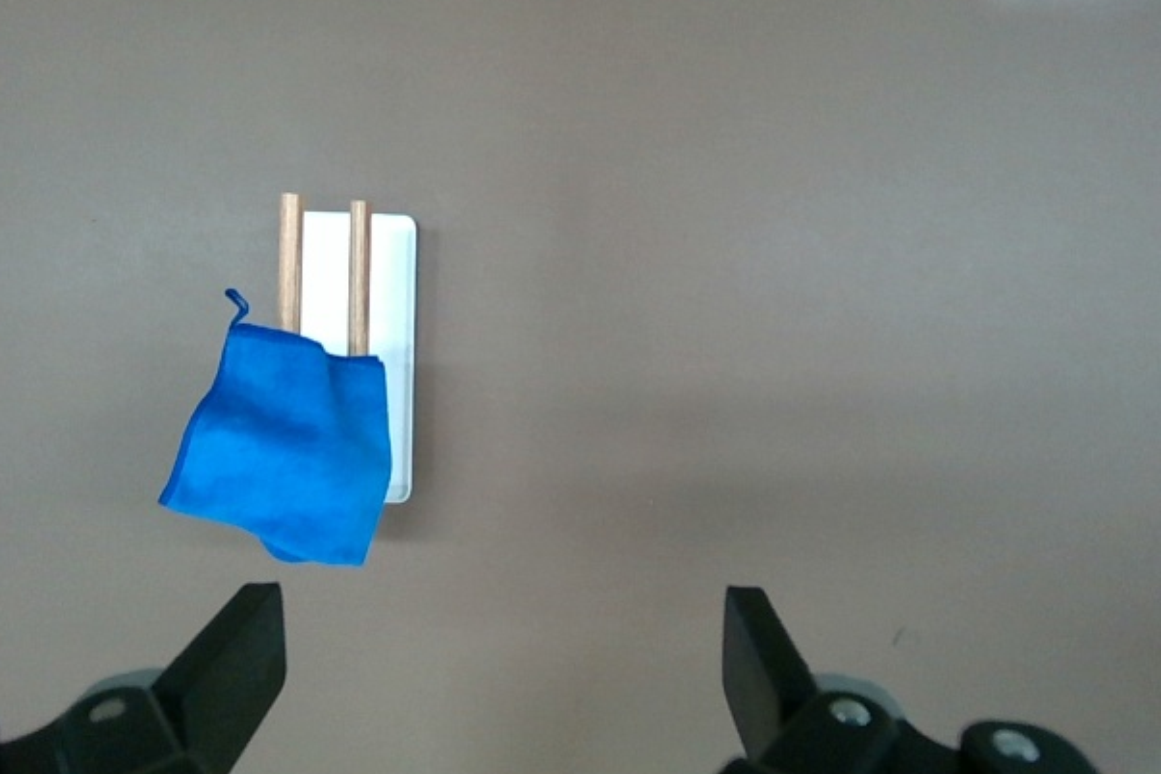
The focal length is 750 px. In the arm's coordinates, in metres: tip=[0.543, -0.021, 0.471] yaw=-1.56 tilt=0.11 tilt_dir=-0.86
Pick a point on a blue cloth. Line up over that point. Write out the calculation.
Blue cloth: at (285, 445)
Where the gripper would land: (492, 414)
Gap right in the picture ≈ -0.131 m
Gap up in the picture ≈ 0.000 m
Picture right, in the arm's axes = (cos(yaw), sin(yaw)) = (cos(-1.56), sin(-1.56)) = (0.011, -1.000)
Picture up, in the arm's axes = (-sin(yaw), cos(yaw)) = (1.000, 0.011)
Move = gap right × picture right + gap up × picture up = -0.131 × (0.011, -1.000) + 0.000 × (1.000, 0.011) = (-0.001, 0.131) m
Goal = tip + move = (0.543, -0.021) + (-0.001, 0.131) = (0.542, 0.110) m
Distance to move = √((-0.001)² + 0.131²) = 0.131 m
Lined up already (within 0.02 m)? 0.131 ≥ 0.02, so no
